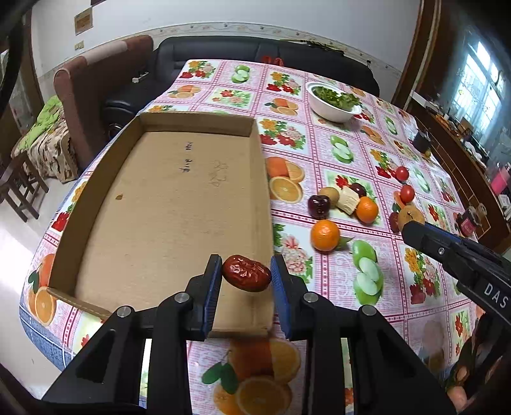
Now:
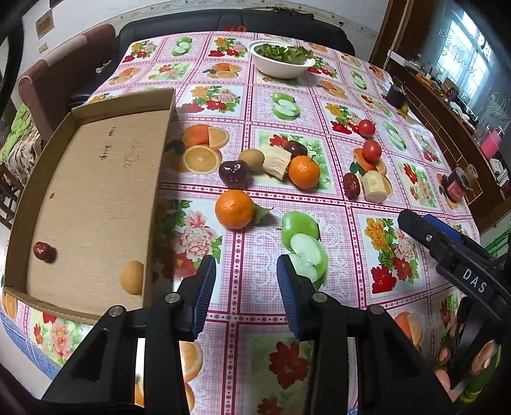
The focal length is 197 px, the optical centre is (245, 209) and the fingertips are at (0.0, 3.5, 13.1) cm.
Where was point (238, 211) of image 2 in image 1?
[331, 238]
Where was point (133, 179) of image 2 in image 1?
[224, 198]
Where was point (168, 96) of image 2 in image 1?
[247, 123]
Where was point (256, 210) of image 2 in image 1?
[339, 238]
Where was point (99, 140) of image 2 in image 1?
[174, 152]
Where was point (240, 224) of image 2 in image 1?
[329, 248]
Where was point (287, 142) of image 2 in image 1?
[352, 184]
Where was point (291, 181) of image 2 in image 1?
[357, 216]
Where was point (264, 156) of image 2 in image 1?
[339, 194]
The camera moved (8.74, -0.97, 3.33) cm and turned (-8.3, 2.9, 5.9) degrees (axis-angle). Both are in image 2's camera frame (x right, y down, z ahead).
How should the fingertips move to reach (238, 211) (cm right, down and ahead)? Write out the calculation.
Match in image 1: (331, 238)
Lens distortion: too large to triangulate
Estimated depth ≈ 16.2 cm
Right of the camera = (x - centre x) × depth / focal length = (238 - 245) × 16.2 / 197 = -0.6 cm
Down from the camera = (y - centre y) × depth / focal length = (211 - 209) × 16.2 / 197 = 0.2 cm
Offset = (right, down, depth) - fingertips = (-0.6, 0.2, 16.2) - (0.0, 3.5, 13.1) = (-0.6, -3.3, 3.1) cm
Between the fingers? no
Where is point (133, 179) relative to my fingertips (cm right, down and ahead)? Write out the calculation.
Match in image 1: (224, 198)
Lens distortion: too large to triangulate
Estimated depth ≈ 19.2 cm
Right of the camera ≈ -12.5 cm
Down from the camera ≈ -3.3 cm
Offset = (right, down, depth) - fingertips = (-12.5, -3.3, 19.2) - (0.0, 3.5, 13.1) = (-12.5, -6.8, 6.1) cm
Between the fingers? no
